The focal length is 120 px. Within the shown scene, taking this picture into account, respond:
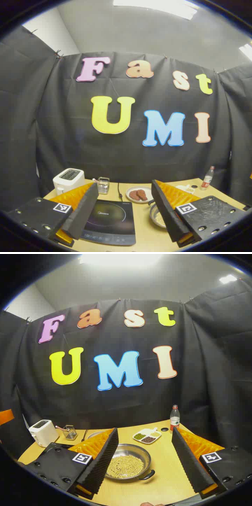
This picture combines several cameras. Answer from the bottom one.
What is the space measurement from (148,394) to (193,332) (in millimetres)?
772

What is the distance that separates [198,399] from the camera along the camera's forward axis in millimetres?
796

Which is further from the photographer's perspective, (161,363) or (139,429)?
(161,363)

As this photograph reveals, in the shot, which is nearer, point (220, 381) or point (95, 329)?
point (220, 381)

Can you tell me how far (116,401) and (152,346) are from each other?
1.877 feet

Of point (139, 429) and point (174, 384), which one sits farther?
point (174, 384)

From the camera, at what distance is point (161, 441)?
0.542 meters

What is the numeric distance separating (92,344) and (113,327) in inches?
9.00

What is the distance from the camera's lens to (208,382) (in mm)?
697

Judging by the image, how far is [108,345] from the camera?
83.2 cm

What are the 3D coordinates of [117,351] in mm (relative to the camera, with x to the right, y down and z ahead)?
(-71, -244, 836)

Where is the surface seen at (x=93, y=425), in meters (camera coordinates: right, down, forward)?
(-0.285, 0.431, 0.849)

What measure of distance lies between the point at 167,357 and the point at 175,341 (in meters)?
0.197

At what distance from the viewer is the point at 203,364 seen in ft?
2.554

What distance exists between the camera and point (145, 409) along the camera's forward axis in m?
0.855

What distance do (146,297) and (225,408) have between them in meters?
1.340

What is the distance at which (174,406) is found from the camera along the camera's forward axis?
612 millimetres

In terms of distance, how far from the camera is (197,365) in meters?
0.799

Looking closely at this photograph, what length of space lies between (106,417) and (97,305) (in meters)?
1.134

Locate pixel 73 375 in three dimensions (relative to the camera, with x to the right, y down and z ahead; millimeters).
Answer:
(-423, -41, 827)

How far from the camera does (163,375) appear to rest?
0.851m
